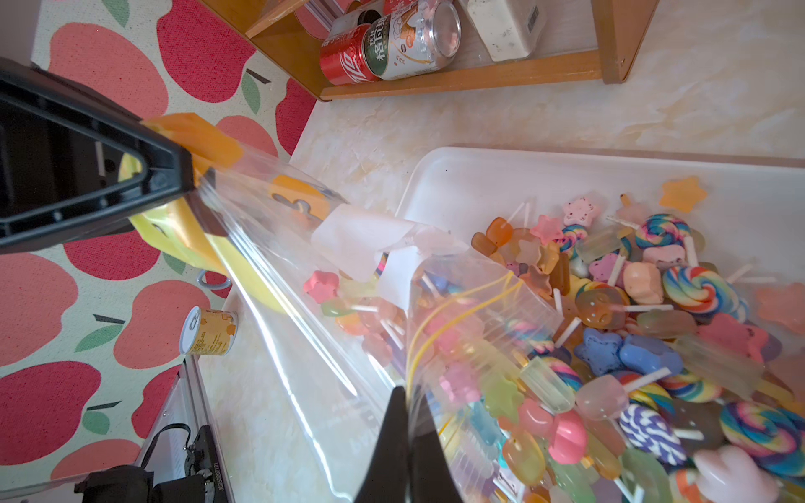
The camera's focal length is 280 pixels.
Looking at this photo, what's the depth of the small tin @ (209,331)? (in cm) 47.4
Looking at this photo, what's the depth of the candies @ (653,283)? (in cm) 14.9
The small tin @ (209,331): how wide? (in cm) 9.4
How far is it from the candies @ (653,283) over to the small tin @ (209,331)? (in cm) 57.7
